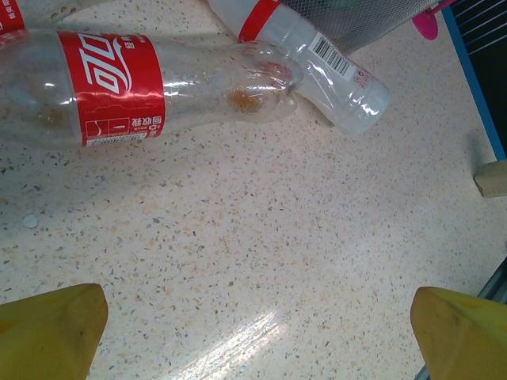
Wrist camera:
Q: how far from the red label at (111, 87) are the gripper tips right now
Round it. Tell me briefly.
A: About 13 cm.
